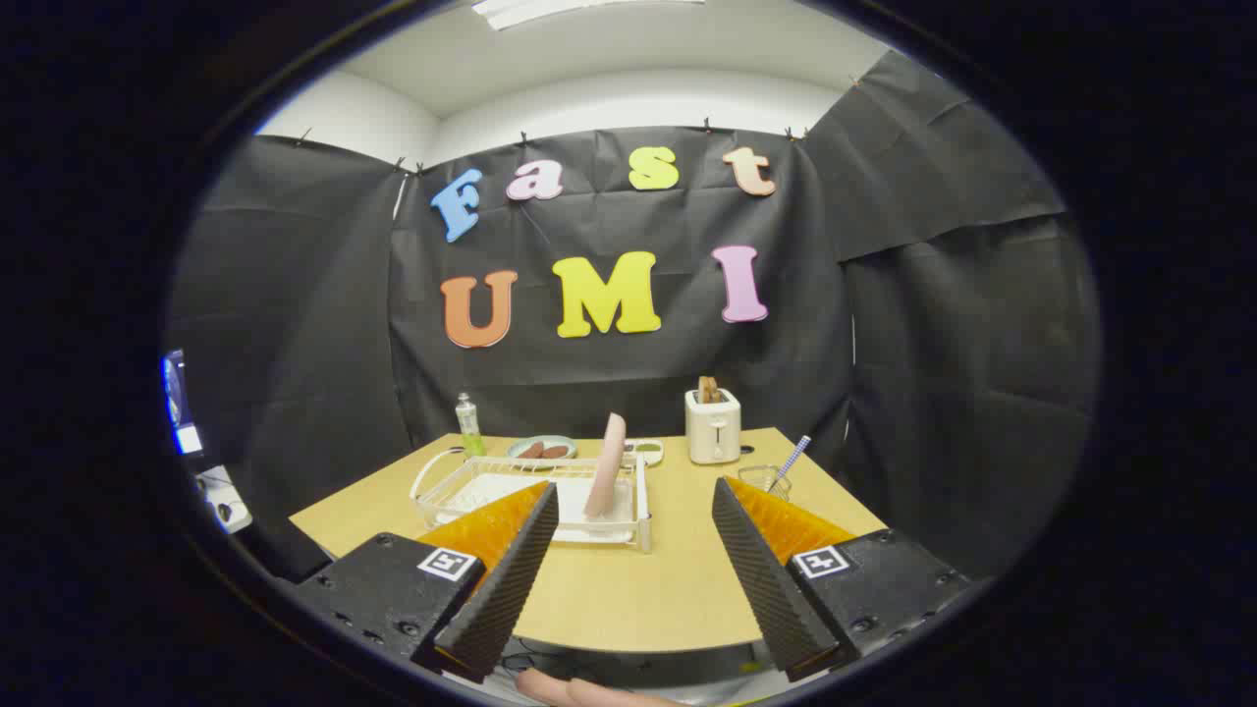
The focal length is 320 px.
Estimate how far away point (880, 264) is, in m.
0.747
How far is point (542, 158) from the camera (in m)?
0.949
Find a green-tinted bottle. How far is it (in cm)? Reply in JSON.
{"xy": [467, 423], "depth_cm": 75.5}
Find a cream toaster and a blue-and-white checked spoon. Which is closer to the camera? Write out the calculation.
Cream toaster: pixel (713, 425), depth ≈ 70.3 cm
Blue-and-white checked spoon: pixel (791, 461), depth ≈ 43.5 cm
Compare the depths: 43.5 < 70.3
Closer: blue-and-white checked spoon
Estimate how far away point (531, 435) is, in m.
1.040
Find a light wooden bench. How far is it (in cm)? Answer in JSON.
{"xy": [628, 589], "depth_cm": 29.6}
